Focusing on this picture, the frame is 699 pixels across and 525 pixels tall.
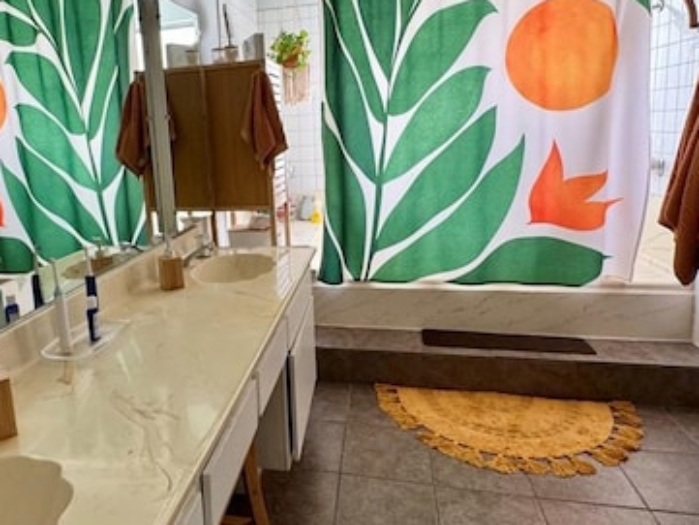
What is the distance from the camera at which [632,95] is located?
102 inches

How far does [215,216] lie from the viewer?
2.41 metres

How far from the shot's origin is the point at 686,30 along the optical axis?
2630 millimetres

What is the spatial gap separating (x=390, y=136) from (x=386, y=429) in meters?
1.46

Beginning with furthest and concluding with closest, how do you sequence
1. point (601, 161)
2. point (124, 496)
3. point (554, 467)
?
1. point (601, 161)
2. point (554, 467)
3. point (124, 496)

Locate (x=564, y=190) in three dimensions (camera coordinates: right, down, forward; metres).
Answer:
(1.04, -0.39, 2.74)

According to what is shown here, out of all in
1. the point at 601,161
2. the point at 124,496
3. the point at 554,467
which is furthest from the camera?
the point at 601,161

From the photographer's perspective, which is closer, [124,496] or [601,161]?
[124,496]

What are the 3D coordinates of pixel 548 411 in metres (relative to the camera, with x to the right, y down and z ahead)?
(0.88, 0.67, 2.64)

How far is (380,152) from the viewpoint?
273 centimetres

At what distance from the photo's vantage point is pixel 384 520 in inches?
75.9

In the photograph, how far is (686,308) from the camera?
2.92 metres

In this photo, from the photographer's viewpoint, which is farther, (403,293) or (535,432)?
(403,293)

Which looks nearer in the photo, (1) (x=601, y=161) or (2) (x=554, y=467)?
(2) (x=554, y=467)

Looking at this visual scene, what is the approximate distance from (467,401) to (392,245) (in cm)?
86

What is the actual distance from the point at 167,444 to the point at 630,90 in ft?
8.56

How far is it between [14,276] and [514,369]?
7.58 ft

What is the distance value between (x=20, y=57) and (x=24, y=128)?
20 cm

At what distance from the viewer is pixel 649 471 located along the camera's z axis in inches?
90.8

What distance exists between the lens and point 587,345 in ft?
9.47

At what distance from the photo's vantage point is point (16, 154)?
3.90ft

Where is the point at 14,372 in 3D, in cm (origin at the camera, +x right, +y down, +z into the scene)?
(-81, 27, 109)

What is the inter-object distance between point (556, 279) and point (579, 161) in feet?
2.03
